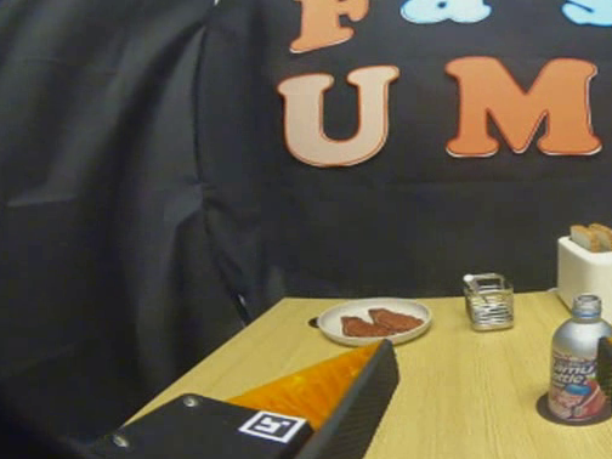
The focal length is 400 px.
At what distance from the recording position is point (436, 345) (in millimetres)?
600

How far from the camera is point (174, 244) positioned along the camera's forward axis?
38.16 inches

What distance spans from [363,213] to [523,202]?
36.1cm

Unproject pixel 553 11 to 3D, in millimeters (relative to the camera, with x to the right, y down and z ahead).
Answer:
(492, -573, 635)

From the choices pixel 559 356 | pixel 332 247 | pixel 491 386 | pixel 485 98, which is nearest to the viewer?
pixel 559 356

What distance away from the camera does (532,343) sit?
530 millimetres

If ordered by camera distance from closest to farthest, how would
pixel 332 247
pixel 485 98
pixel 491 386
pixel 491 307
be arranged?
pixel 491 386 → pixel 491 307 → pixel 485 98 → pixel 332 247

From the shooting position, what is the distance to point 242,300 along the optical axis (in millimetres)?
1048

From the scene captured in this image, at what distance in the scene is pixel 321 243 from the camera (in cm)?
96.3

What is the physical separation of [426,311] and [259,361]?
1.027 feet

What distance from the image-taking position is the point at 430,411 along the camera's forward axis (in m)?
0.43

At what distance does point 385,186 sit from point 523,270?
37.9 centimetres

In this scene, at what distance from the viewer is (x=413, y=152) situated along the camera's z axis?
2.719 ft

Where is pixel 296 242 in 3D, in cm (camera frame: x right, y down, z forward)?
(-2.4, 3.5, 99.1)

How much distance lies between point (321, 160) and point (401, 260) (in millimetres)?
320

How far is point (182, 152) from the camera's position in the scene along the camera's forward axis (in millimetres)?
980

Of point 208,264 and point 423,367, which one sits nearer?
point 423,367

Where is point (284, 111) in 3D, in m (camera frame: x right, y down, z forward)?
(-0.068, -0.319, 0.939)

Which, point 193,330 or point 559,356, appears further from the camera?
point 193,330

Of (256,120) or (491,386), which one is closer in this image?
(491,386)

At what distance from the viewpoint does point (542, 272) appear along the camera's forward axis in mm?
757

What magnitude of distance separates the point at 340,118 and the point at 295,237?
34.0 cm

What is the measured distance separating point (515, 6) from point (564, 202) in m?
0.54
